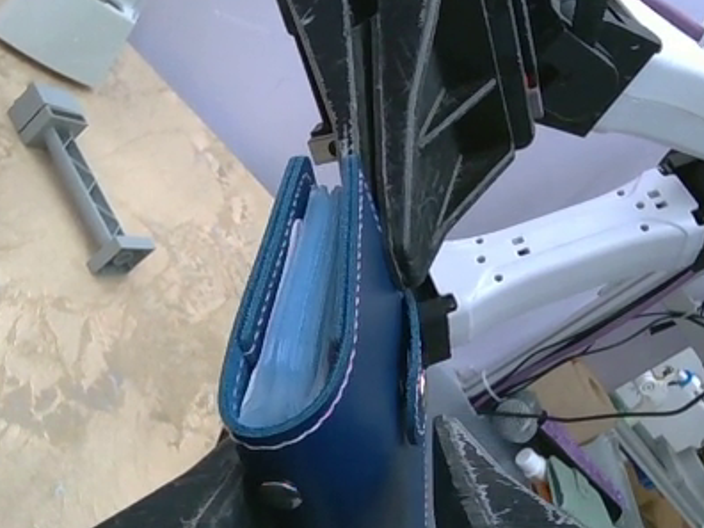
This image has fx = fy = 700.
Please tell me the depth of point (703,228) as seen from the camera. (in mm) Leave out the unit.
467

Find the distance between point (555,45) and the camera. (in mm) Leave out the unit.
292

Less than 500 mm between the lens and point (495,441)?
No.

